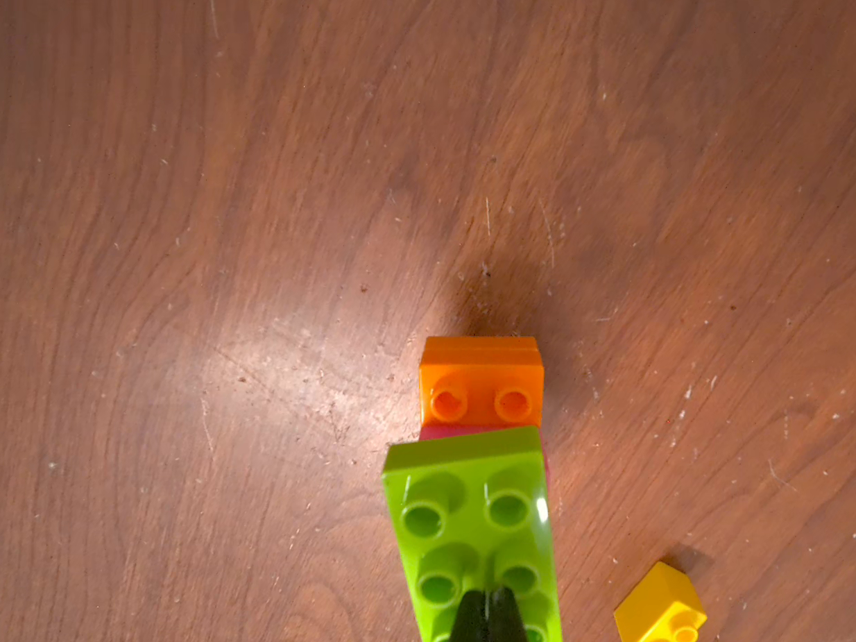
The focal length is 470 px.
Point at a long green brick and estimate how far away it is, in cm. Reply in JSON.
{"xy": [466, 486], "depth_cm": 9.5}
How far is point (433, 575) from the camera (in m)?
0.093
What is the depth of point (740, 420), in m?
0.170
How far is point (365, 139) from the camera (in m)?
0.137
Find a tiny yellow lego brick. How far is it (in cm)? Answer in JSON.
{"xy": [660, 613], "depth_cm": 17.8}
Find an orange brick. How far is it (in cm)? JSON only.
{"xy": [480, 376], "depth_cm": 12.3}
